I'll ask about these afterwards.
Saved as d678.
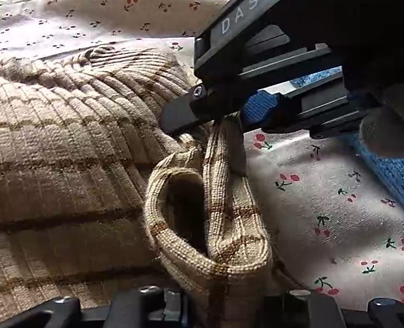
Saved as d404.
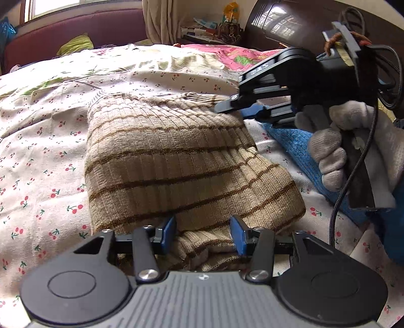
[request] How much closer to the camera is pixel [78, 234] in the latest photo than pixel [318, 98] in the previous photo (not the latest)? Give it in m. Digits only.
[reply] 0.047
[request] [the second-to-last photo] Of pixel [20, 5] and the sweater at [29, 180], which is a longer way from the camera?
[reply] pixel [20, 5]
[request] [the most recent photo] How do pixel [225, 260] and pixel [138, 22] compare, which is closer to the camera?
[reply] pixel [225, 260]
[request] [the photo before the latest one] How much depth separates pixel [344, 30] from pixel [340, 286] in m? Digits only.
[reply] 0.080
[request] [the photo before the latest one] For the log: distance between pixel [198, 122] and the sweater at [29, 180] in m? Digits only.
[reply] 0.077
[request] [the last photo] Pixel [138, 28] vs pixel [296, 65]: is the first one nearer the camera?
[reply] no
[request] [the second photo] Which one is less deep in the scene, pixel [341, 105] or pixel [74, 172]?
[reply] pixel [341, 105]
